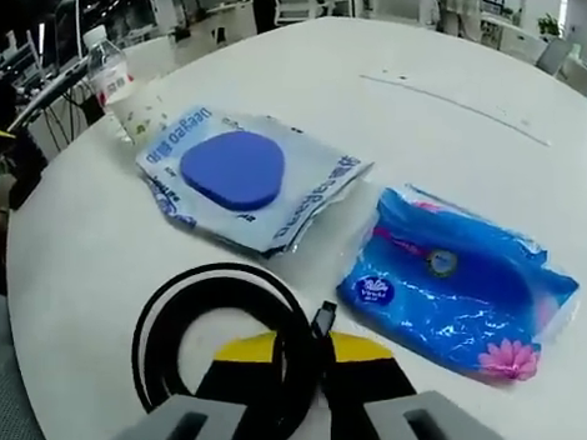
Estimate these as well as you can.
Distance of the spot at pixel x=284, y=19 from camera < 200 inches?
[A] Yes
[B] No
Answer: A
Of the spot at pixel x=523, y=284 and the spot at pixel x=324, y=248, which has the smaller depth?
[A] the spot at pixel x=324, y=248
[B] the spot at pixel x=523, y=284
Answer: B
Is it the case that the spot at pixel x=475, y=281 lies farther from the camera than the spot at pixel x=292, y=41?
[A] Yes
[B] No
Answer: B
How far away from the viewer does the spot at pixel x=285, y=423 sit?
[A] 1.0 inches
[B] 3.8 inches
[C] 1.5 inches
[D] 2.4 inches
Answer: B
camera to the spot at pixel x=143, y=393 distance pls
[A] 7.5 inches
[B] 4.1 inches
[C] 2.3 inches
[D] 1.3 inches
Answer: B
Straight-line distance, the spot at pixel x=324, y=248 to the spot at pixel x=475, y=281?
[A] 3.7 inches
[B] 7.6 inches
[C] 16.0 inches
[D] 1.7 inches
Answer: A
